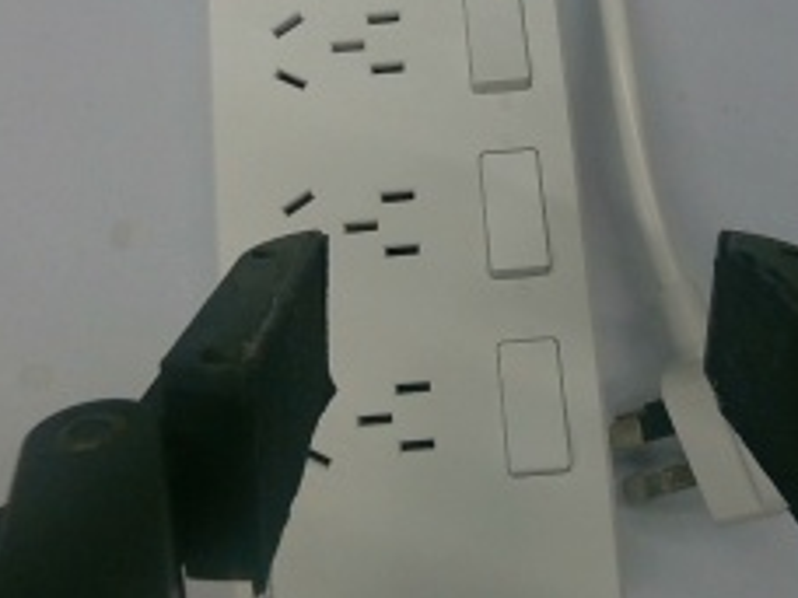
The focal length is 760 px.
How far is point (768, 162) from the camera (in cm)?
20.2
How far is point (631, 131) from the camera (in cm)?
18.3
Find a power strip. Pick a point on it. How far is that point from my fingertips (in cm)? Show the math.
Where the fingertips would meet: pixel (510, 284), depth ≈ 11.2 cm
Power strip: pixel (393, 117), depth ≈ 18.0 cm
Ahead = object depth - fingertip depth = 18.0 - 11.2 = 6.8 cm
Right of the fingertips ≈ -2.2 cm
Down from the fingertips ≈ -3.6 cm
Distance = sqrt(ahead^2 + right^2 + down^2) = sqrt(6.8^2 + (-2.2)^2 + (-3.6)^2) = 8.0 cm
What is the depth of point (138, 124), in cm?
20.8
